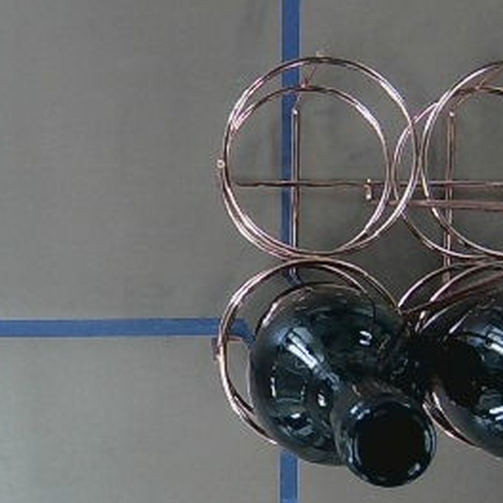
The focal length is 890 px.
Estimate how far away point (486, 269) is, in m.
0.48
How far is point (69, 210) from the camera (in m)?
0.50
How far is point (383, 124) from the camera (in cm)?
49.6
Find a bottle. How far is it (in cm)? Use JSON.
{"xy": [353, 387], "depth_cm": 28.4}
